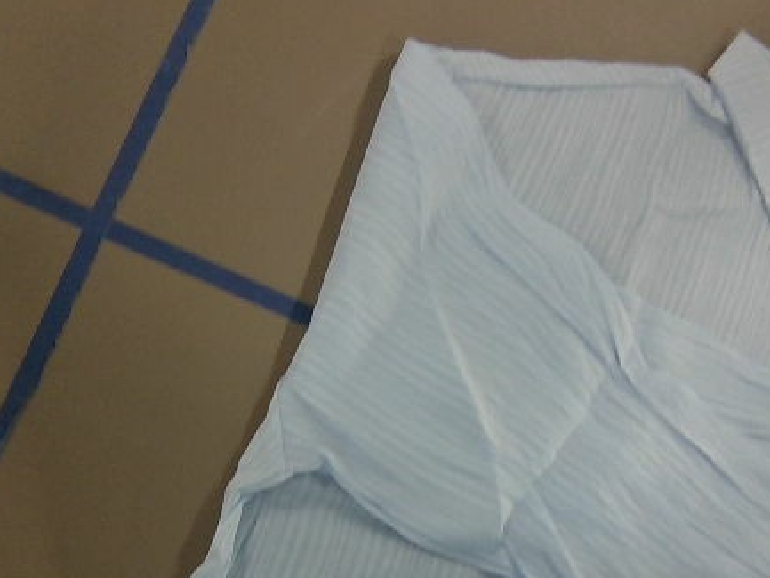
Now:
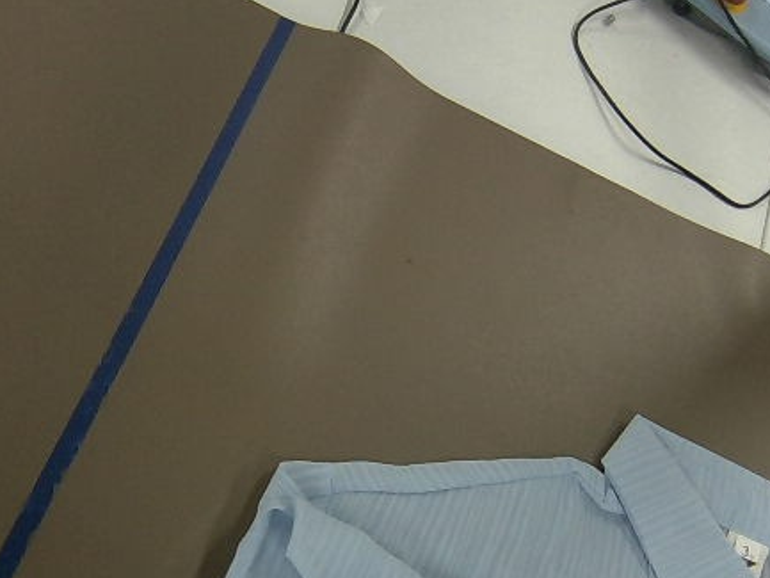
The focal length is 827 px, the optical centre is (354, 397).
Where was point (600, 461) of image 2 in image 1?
[706, 73]
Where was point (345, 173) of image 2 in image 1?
out of view
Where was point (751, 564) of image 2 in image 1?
out of view
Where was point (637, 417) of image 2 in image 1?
[742, 33]
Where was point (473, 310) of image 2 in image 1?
out of view
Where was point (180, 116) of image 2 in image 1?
out of view
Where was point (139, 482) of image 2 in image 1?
[267, 53]
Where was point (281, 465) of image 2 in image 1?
[407, 45]
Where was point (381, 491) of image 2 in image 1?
[499, 83]
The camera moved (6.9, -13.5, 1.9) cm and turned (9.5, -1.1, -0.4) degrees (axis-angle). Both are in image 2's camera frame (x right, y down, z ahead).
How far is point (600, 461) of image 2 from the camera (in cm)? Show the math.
Match in image 1: (706, 73)
Lens distortion: small
With the camera's turn undone = (706, 73) rotated by (-9.5, 1.1, 0.4) degrees = (709, 223)
Parallax in y = 223 − 461 = -238 px
Pixels from centre = 223 − 397 = -174 px
Depth = (focal length × move down − pixels from centre × move ahead) / parallax = (827 × (-13.5) − (-174) × 1.9) / (-238) = (-11164.5 − (-330.6)) / (-238) = -10833.9 / (-238) = 45.5 cm
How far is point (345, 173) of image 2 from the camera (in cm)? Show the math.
Match in image 1: out of view, so can't triangulate
Depth ≈ 47.0 cm
